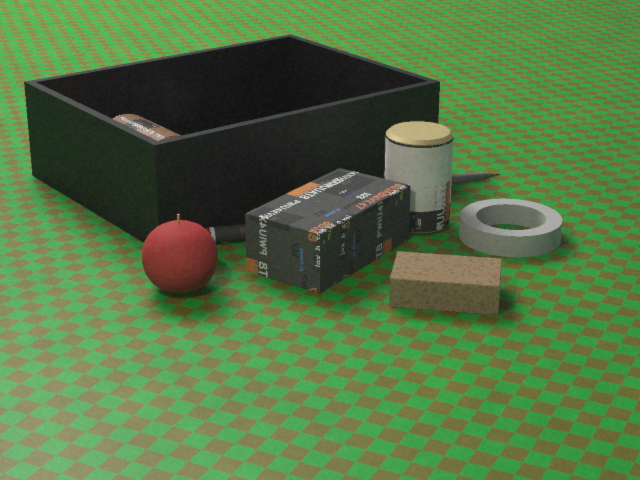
How far would I have to move to get from the box located at <445, 283> to the can located at <422, 170> in a straight line?
0.19 m

Depth of the box located at <445, 283> from the viewer?
1.19 m

What's the z-distance of the can located at <422, 170> from the camera?
1.34 m

what depth is the point at <487, 310> at
1.19 m

What's the length of the vector from the point at <423, 175> to the point at <487, 310>?
0.21 m

What is the distance between the point at <482, 96> and the point at <497, 245>, measured point to point?
0.60 m

Range to the point at <423, 175>?
1.35 m

